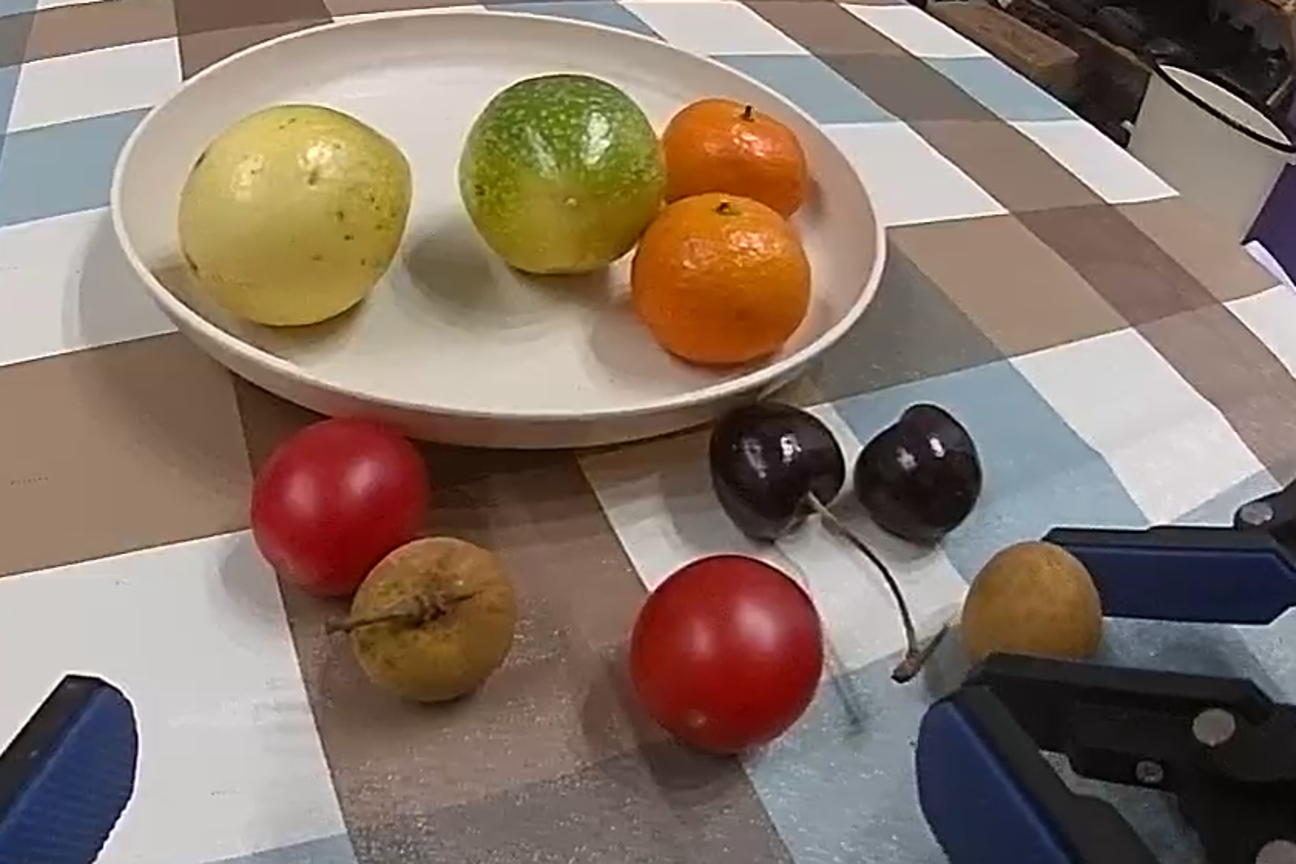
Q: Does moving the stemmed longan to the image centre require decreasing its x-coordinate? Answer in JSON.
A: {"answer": "no"}
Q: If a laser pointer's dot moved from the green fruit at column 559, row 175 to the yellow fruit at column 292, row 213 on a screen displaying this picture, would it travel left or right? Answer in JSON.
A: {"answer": "left"}
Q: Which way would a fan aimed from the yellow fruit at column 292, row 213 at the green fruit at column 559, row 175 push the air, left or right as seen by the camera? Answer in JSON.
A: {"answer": "right"}
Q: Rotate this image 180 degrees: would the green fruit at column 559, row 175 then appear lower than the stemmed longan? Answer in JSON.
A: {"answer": "yes"}
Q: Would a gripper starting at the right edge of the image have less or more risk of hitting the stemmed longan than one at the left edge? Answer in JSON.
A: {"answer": "less"}
